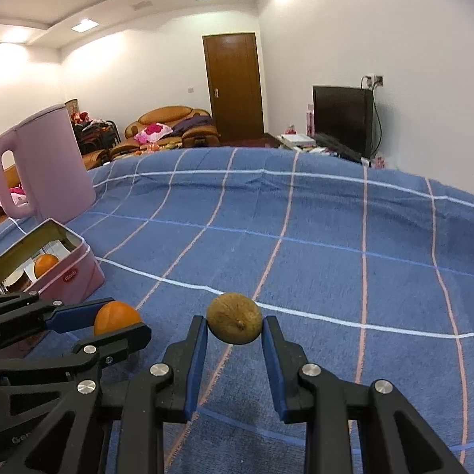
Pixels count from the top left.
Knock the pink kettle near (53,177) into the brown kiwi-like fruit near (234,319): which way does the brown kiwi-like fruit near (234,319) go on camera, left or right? right
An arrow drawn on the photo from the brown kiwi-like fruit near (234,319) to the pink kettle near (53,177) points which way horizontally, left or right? left
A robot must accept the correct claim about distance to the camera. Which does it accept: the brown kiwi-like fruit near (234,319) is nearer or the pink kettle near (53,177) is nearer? the brown kiwi-like fruit is nearer
